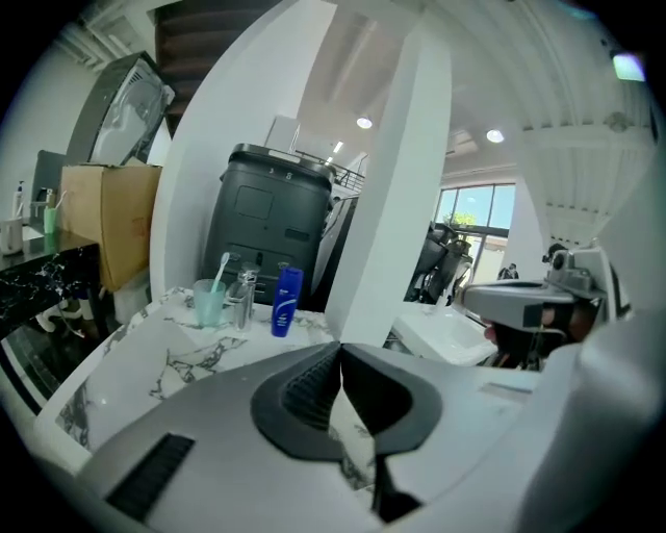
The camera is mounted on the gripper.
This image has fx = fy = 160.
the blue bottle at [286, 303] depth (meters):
0.35
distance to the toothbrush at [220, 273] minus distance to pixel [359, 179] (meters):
-5.62
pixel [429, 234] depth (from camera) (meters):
1.27
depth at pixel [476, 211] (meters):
4.20
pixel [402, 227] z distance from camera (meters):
0.48
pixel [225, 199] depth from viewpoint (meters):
0.58
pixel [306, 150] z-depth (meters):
4.88
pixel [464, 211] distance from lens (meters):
4.63
